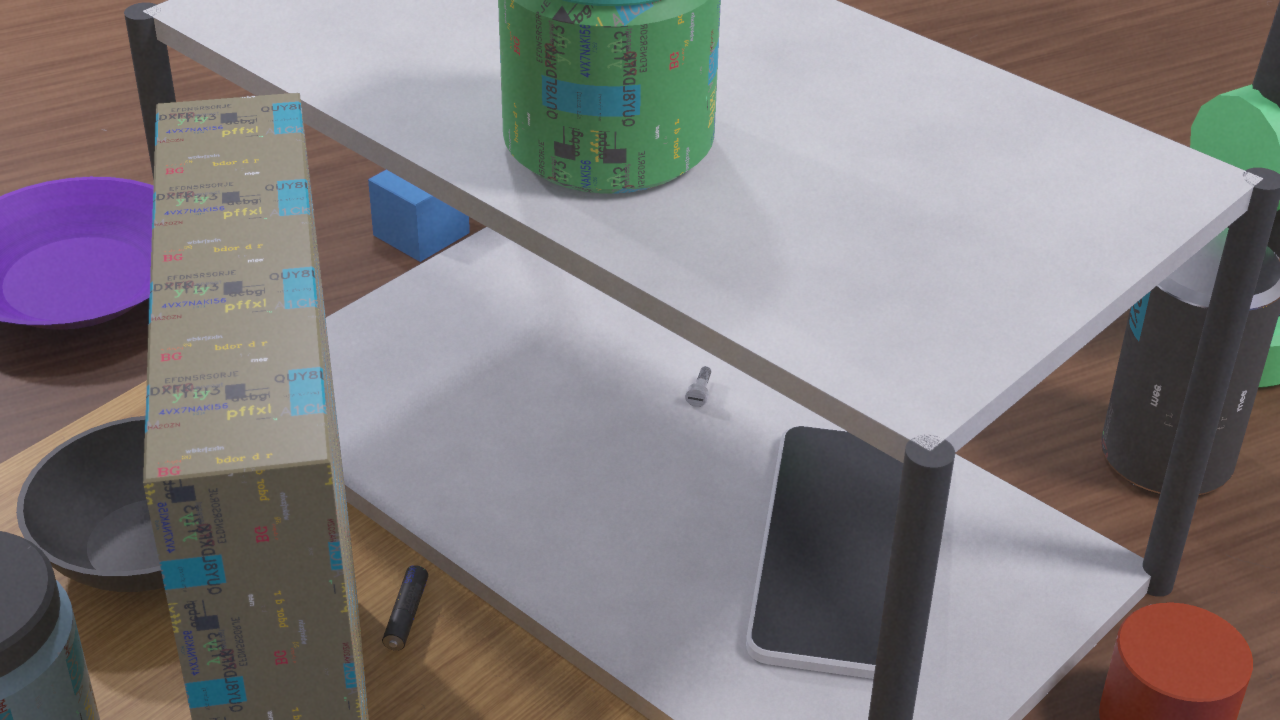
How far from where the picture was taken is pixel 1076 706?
806 mm

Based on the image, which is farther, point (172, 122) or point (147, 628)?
point (147, 628)

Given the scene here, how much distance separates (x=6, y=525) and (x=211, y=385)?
38.4cm

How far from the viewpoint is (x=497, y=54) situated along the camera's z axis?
0.792 meters

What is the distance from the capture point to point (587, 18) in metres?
0.659

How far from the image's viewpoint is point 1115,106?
1.203 m

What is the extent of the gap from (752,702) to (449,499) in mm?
186

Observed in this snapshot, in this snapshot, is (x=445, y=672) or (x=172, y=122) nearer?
(x=172, y=122)

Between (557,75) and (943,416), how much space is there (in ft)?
0.622

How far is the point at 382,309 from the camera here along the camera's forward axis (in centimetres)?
100.2

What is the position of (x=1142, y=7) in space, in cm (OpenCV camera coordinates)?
(35.4, -24.8, 131.0)

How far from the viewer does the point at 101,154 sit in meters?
1.140

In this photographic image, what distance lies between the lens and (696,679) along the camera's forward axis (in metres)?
0.800

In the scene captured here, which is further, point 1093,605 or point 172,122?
point 1093,605

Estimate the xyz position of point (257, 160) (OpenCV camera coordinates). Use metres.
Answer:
(-0.133, -0.069, 0.645)

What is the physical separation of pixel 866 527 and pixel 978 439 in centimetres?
11.1

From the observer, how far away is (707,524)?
0.875 m
